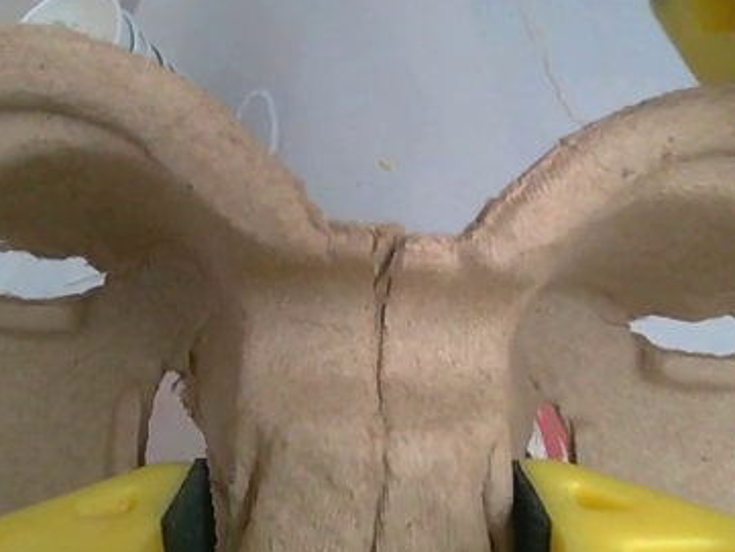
Operator: How far back from the lens is the pulp cup carrier seen at (363, 326)? Round it. Use a full sentence.
Robot: By my estimate, the pulp cup carrier seen at (363, 326) is 0.08 m from the camera.
Operator: How far back from the lens is point (82, 550)? Round it. Use a full sentence.
Robot: By my estimate, point (82, 550) is 0.07 m from the camera.
Operator: How far back from the lens is point (693, 363)? Round it. Use a full sentence.
Robot: By my estimate, point (693, 363) is 0.12 m from the camera.
Operator: How far back from the lens is point (119, 78)? Round it. Use a full sentence.
Robot: By my estimate, point (119, 78) is 0.08 m from the camera.
Operator: How far back from the lens is point (119, 82)? Round it. Use a full sentence.
Robot: By my estimate, point (119, 82) is 0.08 m from the camera.
Operator: How far back from the lens is point (125, 131)? Round it. Use a full sentence.
Robot: By my estimate, point (125, 131) is 0.08 m from the camera.
